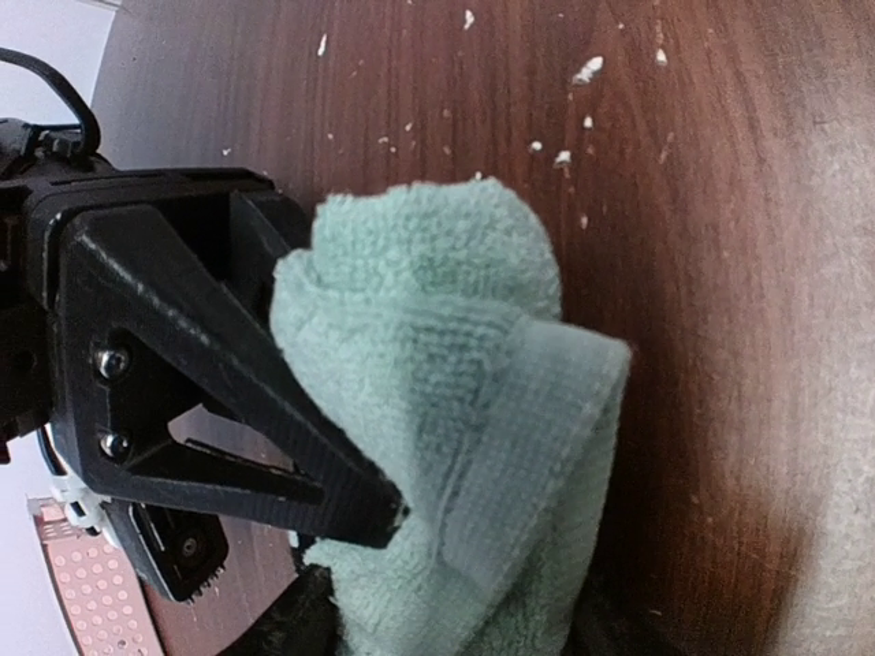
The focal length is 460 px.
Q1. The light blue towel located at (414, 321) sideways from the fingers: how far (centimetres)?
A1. Left 0.6 centimetres.

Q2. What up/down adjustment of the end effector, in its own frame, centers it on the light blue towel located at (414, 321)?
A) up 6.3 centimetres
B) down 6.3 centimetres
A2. A

